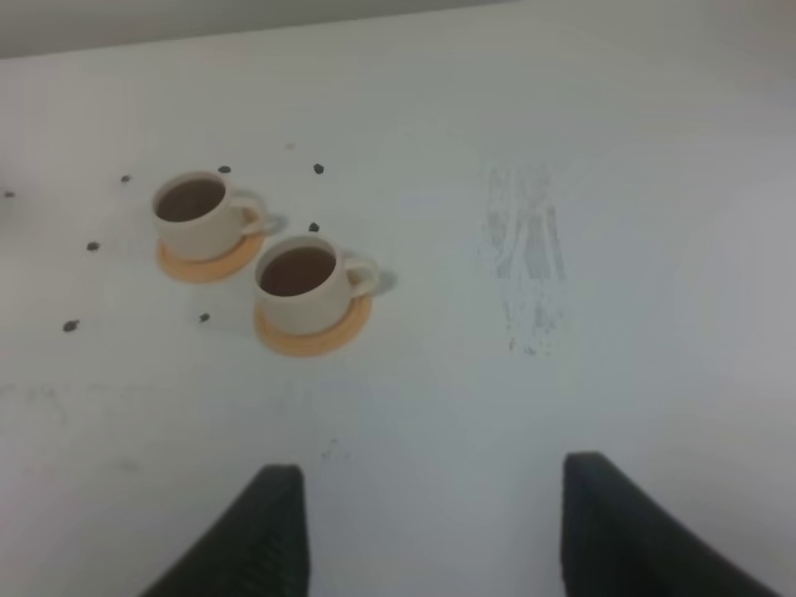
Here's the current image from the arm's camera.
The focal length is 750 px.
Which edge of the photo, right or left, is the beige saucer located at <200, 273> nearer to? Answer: left
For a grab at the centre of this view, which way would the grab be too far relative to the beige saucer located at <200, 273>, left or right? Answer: right
